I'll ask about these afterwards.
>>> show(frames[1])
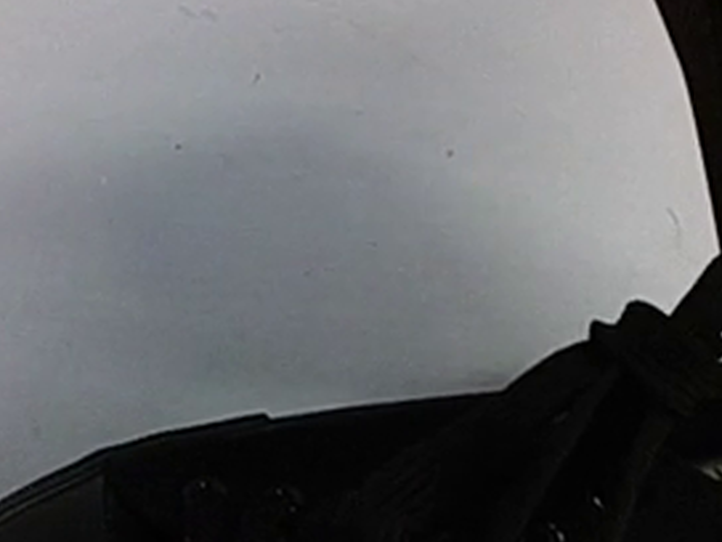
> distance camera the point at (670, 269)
I'd say 25.9 cm.
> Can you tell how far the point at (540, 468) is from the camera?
Approximately 15.5 cm.
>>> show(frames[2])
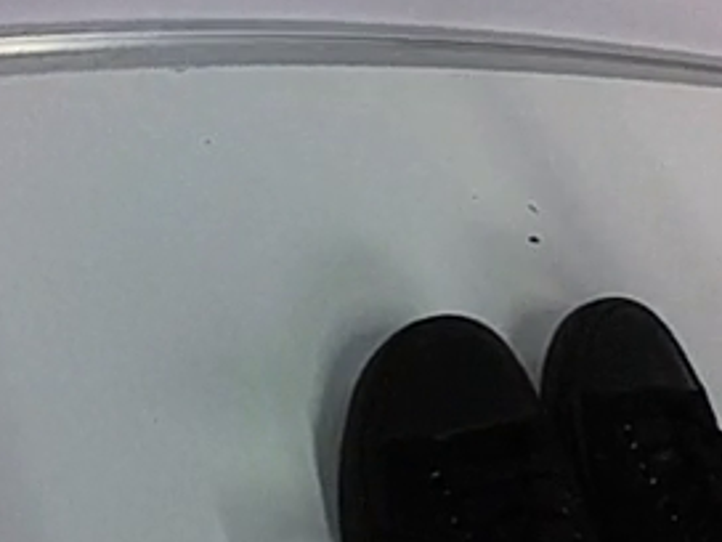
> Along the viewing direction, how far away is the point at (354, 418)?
Approximately 32.3 cm.
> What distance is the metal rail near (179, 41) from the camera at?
43.7 cm from the camera.
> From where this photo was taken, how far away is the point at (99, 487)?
About 29.6 cm.
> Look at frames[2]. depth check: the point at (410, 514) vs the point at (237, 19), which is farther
It's the point at (237, 19).
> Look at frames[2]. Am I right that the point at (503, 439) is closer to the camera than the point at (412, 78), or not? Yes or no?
yes
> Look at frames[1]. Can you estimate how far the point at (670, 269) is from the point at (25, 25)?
Straight line: 27.4 cm.
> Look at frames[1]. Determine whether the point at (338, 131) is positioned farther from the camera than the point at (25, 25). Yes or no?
no
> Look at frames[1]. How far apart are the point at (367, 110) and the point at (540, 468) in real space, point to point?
It's about 17.9 cm.
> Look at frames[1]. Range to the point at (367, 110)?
Its depth is about 30.7 cm.
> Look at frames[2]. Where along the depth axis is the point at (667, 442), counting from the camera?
About 34.7 cm from the camera.
